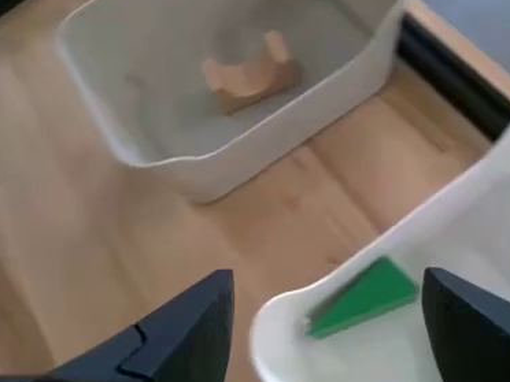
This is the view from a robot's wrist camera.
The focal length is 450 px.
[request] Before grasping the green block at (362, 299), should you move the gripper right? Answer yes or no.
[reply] yes
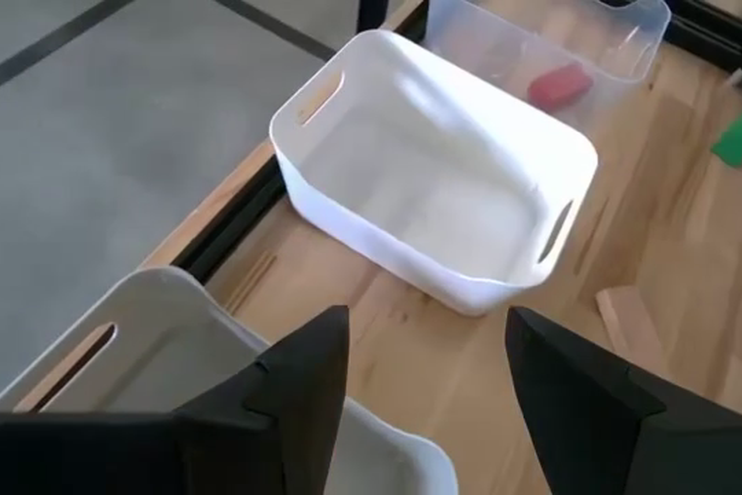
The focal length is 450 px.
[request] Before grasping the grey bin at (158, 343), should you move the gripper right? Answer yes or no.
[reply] no
